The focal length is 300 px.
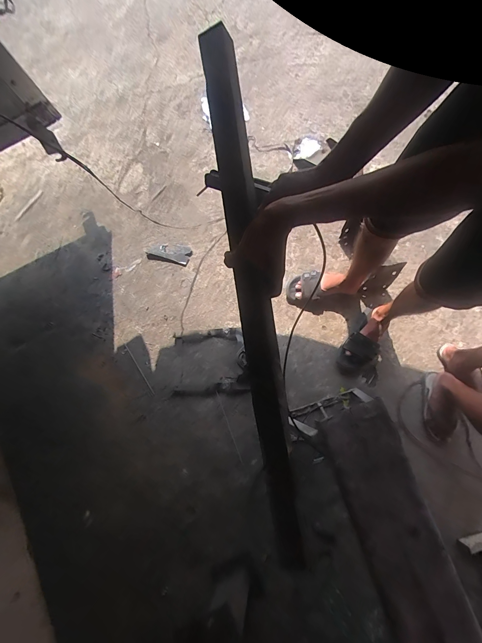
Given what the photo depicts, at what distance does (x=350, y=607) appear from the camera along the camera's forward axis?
0.993 metres

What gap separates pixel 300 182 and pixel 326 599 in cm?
128.0

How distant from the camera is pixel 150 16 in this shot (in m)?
1.350

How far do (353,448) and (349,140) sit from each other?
59.7cm

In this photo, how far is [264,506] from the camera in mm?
1075

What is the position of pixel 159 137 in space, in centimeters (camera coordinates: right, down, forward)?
(-35.7, -80.9, 132.8)

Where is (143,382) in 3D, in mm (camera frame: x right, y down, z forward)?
(-383, 238, 1189)

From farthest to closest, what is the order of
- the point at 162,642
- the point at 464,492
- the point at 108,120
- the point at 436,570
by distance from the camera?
the point at 108,120
the point at 464,492
the point at 162,642
the point at 436,570

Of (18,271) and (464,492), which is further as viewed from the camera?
(18,271)

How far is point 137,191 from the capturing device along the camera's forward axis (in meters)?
1.327

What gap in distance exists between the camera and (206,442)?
1.141m

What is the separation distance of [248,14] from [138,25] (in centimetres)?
49.6

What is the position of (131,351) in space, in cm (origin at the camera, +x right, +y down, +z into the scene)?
(-43.9, 11.9, 121.7)

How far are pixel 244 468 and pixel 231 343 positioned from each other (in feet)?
1.510

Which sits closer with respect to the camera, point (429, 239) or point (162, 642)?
point (162, 642)

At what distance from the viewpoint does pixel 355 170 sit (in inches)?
17.71

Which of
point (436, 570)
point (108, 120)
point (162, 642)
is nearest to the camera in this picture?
point (436, 570)

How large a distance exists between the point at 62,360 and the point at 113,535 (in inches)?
26.80

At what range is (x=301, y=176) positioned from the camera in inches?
17.79

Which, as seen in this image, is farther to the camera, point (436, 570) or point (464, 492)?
point (464, 492)

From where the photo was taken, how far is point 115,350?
48.39 inches

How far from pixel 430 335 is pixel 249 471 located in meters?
0.865

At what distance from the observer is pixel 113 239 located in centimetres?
131.6
